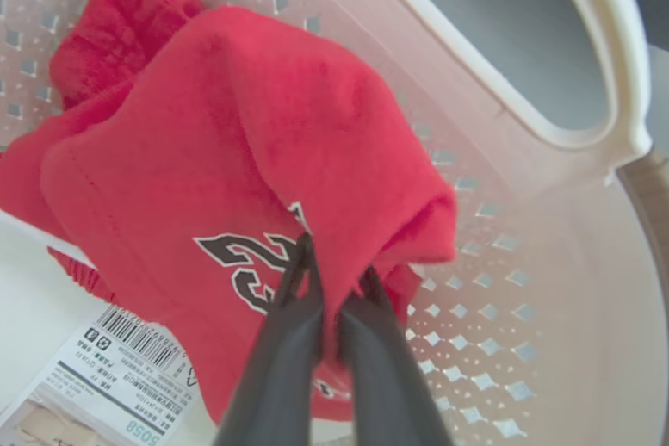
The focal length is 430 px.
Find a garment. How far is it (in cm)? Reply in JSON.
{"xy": [197, 181], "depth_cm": 11.6}
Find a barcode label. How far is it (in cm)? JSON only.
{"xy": [148, 340], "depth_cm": 19.2}
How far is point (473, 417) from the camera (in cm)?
13.3
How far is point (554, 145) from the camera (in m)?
0.11
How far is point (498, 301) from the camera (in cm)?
13.7
